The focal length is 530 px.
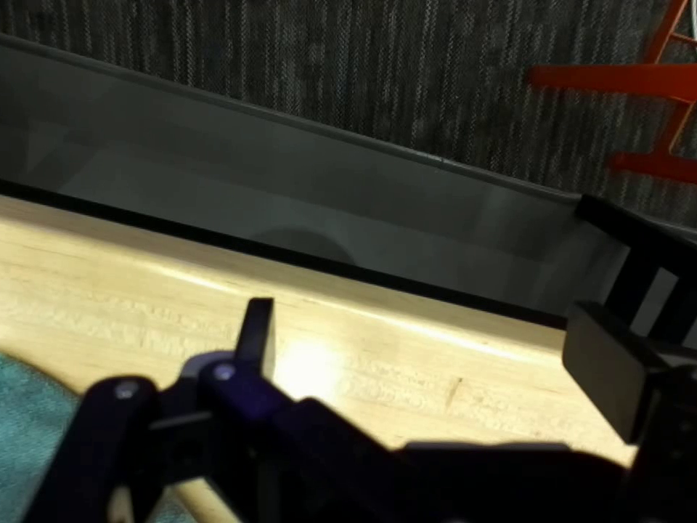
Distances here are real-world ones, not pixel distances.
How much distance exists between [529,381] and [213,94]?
2.960 ft

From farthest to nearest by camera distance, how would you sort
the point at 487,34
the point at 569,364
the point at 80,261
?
the point at 487,34 → the point at 80,261 → the point at 569,364

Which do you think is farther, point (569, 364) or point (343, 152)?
point (343, 152)

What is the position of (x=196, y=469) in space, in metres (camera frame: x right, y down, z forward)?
(-0.032, 0.044, 0.112)

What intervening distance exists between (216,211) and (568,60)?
0.743 metres

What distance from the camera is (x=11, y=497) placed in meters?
0.297

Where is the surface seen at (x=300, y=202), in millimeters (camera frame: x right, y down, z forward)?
(-100, -122, 1090)

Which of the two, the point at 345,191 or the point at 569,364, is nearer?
the point at 569,364

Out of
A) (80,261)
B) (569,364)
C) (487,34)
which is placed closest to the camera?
(569,364)

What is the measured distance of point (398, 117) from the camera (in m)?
1.054

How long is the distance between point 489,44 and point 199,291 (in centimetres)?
90.3

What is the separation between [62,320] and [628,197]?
1.113 metres

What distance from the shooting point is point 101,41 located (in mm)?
1009

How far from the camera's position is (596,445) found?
321 millimetres

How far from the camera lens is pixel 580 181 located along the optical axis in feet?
3.613

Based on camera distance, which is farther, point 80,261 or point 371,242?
point 371,242

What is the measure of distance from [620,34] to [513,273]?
1.604 feet

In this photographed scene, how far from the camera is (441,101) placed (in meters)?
1.044

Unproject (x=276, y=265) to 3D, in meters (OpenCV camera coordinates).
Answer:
(-0.041, 0.002, 0.304)

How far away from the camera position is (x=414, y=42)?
1008 millimetres

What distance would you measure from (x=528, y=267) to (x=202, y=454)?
1.104 m

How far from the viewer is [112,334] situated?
29.7cm

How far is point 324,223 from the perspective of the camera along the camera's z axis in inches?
43.49
